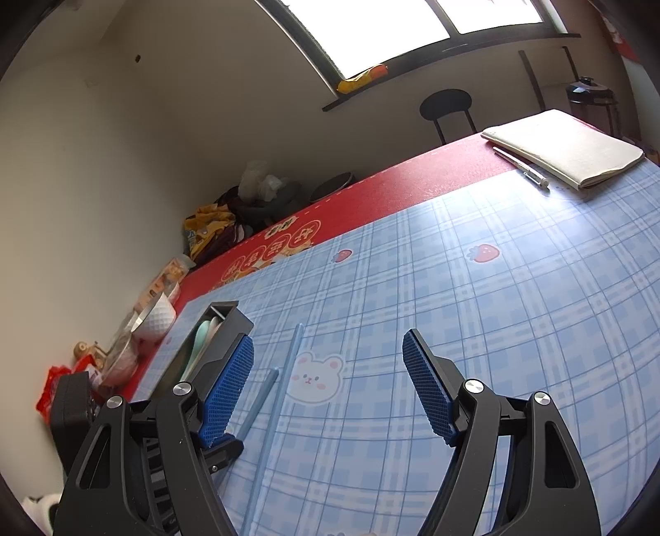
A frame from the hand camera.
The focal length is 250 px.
Q1. Would you say the spot at pixel (449, 363) or the spot at pixel (359, 459) is farther from the camera?
A1. spot at pixel (359, 459)

Q2. Estimate the distance between the camera and the spot at pixel (453, 287). Report lengths in mm. Digits only.
A2. 191

Q3. Between the spot at pixel (259, 219) and the spot at pixel (532, 359), what's closest to the camera?
A3. spot at pixel (532, 359)

Q4. Tell me how far into the scene the spot at pixel (384, 257) sits, measured from the camera. Report lengths in mm. Digits only.
A4. 276

Q5. how far away is the spot at pixel (384, 257) from the spot at pixel (359, 459)
Report lengths in mm. Digits only.
A5. 205

Q6. What is the distance between the camera and the spot at pixel (167, 177)? Report lengths in mm. Digits only.
A6. 1063

